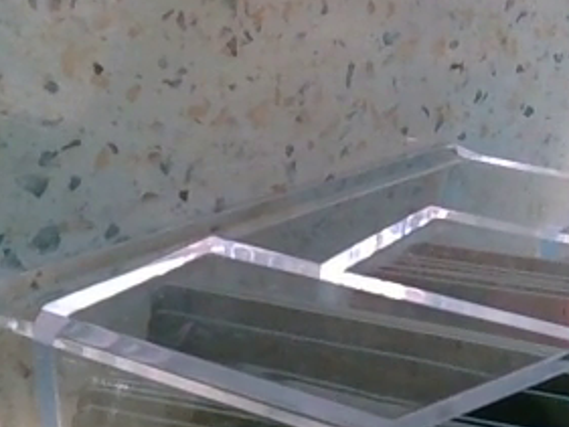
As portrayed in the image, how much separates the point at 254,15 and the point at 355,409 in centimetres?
5.6

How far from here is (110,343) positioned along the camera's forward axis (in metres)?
0.086

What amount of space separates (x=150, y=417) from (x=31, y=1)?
4.6 centimetres

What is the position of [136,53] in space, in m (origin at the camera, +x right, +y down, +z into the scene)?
(-0.018, -0.019, 0.095)

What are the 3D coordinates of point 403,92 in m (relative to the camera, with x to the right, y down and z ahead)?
(0.020, -0.020, 0.135)

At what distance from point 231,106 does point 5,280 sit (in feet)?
0.125

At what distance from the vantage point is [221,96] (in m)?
0.107

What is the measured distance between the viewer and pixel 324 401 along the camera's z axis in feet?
0.253

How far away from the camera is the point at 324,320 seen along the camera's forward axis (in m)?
0.094

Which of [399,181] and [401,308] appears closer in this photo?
[401,308]

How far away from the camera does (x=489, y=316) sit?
9.6 cm

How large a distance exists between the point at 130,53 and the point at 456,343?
5.1 cm

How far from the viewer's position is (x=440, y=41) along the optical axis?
0.455ft

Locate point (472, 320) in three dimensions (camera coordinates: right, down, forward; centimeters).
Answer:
(2.2, 1.3, 9.5)

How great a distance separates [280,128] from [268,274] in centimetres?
2.3

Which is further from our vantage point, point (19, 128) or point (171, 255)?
point (171, 255)

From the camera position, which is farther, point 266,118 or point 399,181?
point 399,181

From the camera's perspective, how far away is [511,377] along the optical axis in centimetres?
8.3

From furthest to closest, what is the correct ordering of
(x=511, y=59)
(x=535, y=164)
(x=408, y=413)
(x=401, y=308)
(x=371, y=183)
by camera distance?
(x=535, y=164) → (x=511, y=59) → (x=371, y=183) → (x=401, y=308) → (x=408, y=413)

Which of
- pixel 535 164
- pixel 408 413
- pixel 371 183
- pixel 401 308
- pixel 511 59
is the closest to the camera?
pixel 408 413

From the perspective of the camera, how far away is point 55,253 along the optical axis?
94 millimetres

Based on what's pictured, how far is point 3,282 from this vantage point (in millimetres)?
90
